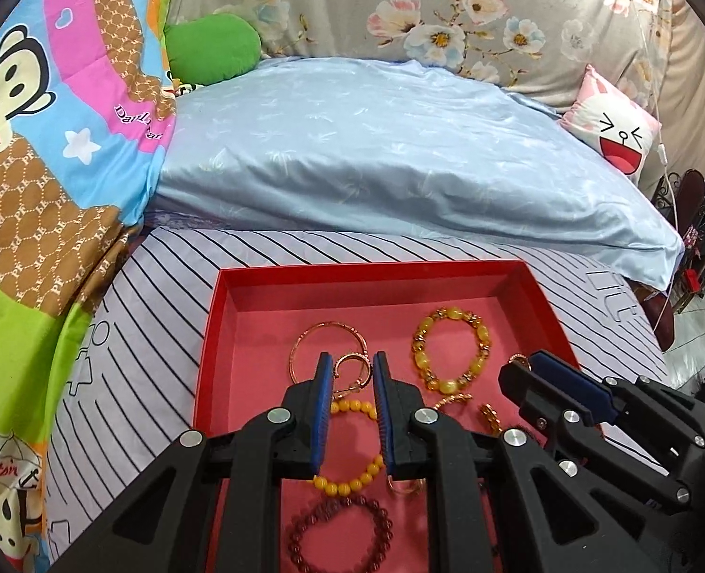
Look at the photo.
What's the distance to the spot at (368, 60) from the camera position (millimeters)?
779 mm, roughly.
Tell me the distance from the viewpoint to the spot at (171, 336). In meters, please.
0.201 m, roughly.
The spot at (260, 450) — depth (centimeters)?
Approximately 6.1 cm.
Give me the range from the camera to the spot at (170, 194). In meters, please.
The depth is 0.322 m.
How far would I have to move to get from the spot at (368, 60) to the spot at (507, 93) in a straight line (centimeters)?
They're about 53.7 cm apart.
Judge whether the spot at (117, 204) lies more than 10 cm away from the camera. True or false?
True.
